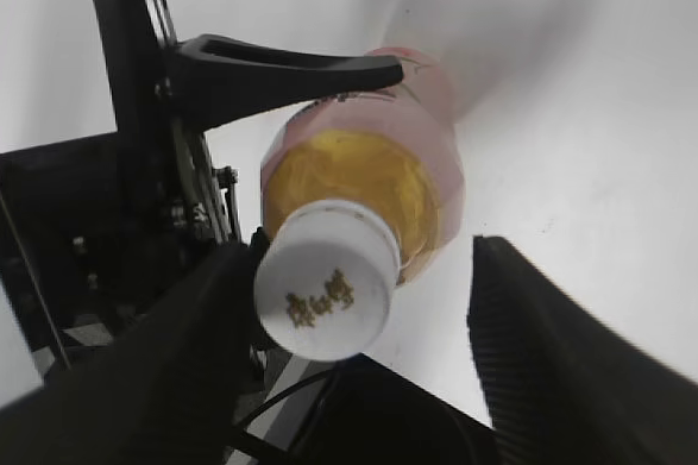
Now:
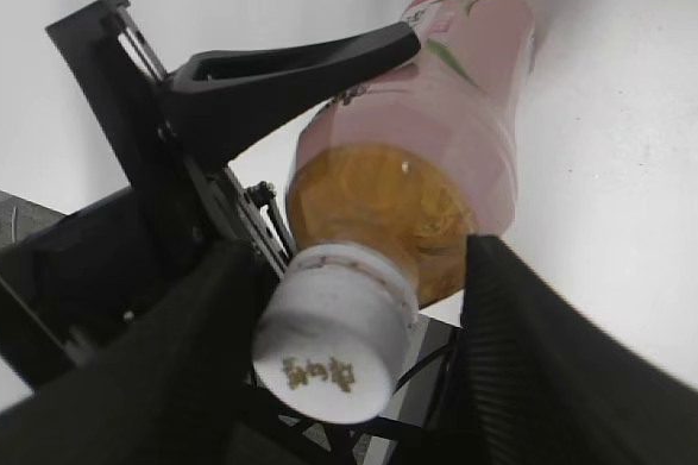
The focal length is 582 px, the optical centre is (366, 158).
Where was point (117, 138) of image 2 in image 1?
[118, 83]
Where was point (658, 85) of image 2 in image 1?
[572, 167]
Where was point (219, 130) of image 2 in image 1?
[213, 99]
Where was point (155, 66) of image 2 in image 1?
[169, 31]
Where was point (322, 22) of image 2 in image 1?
[300, 38]
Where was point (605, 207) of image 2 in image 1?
hidden
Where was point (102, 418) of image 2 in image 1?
on the gripper
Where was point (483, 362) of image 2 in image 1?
on the gripper
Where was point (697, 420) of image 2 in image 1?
on the gripper
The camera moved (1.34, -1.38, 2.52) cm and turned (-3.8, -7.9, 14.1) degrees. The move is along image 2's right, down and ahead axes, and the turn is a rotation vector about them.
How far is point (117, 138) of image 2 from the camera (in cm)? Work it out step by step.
Same point in image 1: (118, 83)
Lens distortion: small
Corrected for the turn = (118, 83) rotated by (3.8, 7.9, -14.1) degrees = (191, 99)
Disparity in x = 191 - 117 = 74 px
Pixels from centre = 191 - 366 = -175 px
Depth = (focal length * move right - pixels from centre * move ahead) / disparity = (582 * 1.34 - (-175) * 2.52) / 74 = (779.88 - (-441)) / 74 = 1220.88 / 74 = 16.5 cm
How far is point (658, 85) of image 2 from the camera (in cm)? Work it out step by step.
Same point in image 1: (572, 167)
Lens distortion: small
Corrected for the turn = (572, 167) rotated by (3.8, 7.9, -14.1) degrees = (659, 64)
Disparity in y = 64 - 85 = -21 px
Pixels from centre = 64 - 158 = -94 px
Depth = (focal length * move down - pixels from centre * move ahead) / disparity = (582 * (-1.38) - (-94) * 2.52) / (-21) = (-803.16 - (-236.88)) / (-21) = -566.28 / (-21) = 27.0 cm
